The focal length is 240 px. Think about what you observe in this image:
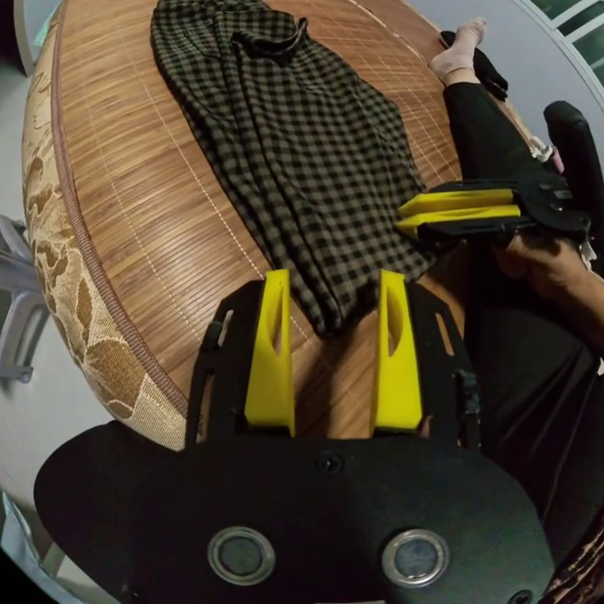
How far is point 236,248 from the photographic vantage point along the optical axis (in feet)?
0.694

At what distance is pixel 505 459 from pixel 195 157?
0.476 metres

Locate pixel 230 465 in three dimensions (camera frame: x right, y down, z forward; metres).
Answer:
(-0.018, 0.040, 0.050)

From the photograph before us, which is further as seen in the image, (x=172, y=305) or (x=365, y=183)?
(x=365, y=183)

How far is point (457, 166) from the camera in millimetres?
370

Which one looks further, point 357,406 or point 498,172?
point 498,172

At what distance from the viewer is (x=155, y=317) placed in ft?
0.594

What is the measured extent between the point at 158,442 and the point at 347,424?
18.1 cm

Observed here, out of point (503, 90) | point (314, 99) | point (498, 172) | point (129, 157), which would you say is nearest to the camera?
point (129, 157)

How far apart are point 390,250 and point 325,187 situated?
9.9 cm

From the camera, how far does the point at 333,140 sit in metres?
0.250

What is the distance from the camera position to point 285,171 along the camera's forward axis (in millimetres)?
216

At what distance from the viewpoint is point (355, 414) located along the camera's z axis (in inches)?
9.08

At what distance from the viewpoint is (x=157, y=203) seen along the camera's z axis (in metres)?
0.189

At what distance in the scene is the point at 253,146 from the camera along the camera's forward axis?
209 millimetres

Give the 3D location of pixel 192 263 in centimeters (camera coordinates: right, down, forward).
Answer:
(-9.5, -3.1, 19.7)

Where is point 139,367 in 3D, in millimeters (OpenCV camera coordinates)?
(-136, 57, 174)

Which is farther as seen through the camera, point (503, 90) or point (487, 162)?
point (503, 90)

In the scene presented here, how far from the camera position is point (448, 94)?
0.386m

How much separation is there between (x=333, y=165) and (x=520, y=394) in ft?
1.218

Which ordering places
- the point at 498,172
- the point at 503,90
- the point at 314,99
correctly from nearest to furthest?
1. the point at 314,99
2. the point at 498,172
3. the point at 503,90

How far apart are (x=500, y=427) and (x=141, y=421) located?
1.280 feet

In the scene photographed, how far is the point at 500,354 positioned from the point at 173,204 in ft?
1.391
